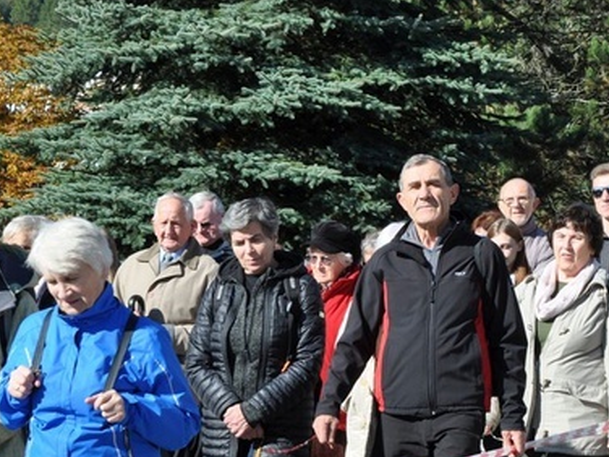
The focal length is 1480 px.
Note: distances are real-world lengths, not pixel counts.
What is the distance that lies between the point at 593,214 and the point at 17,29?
38820 millimetres

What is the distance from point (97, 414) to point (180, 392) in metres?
0.28

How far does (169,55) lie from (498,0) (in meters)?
4.15

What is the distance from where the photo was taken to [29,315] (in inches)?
206

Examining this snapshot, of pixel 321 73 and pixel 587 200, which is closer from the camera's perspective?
pixel 321 73

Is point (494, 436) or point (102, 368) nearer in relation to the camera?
point (102, 368)

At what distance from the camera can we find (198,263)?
26.6 feet

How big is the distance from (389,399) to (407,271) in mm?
542

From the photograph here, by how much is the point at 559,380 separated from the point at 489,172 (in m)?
15.0

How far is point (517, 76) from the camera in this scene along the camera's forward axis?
624 inches

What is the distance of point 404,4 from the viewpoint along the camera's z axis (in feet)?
51.9

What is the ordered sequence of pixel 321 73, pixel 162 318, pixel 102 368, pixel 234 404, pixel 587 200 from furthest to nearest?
1. pixel 587 200
2. pixel 321 73
3. pixel 162 318
4. pixel 234 404
5. pixel 102 368

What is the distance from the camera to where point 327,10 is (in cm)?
1482

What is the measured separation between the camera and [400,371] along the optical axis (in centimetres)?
608

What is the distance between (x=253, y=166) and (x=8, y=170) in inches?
1081

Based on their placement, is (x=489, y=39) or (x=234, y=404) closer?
(x=234, y=404)

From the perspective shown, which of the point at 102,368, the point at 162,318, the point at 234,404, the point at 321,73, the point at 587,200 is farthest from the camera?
the point at 587,200

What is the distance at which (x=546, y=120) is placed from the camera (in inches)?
828

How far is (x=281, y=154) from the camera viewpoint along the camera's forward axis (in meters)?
14.9

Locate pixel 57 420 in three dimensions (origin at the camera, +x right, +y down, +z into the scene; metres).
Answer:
(-0.78, 0.61, 4.68)

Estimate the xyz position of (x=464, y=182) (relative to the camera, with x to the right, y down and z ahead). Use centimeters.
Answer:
(178, -51, 1661)

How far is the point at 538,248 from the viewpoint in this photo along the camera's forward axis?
9577 mm

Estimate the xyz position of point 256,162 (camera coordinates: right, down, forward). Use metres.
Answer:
(-0.47, -0.65, 14.78)
